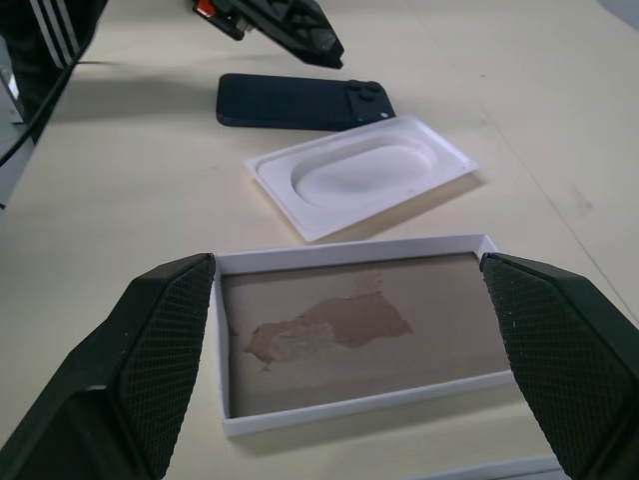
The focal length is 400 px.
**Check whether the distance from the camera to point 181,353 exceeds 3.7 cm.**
yes

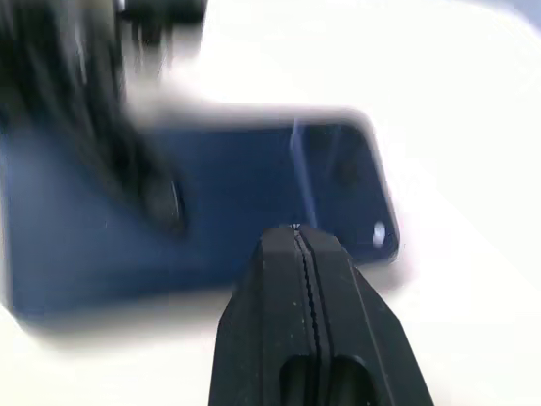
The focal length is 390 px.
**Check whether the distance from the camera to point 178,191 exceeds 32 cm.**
no

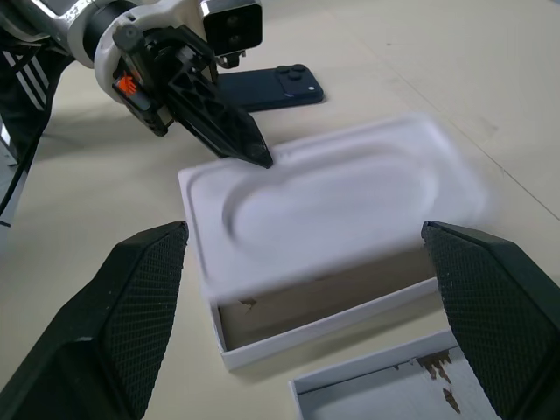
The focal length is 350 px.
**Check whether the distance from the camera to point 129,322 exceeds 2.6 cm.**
yes

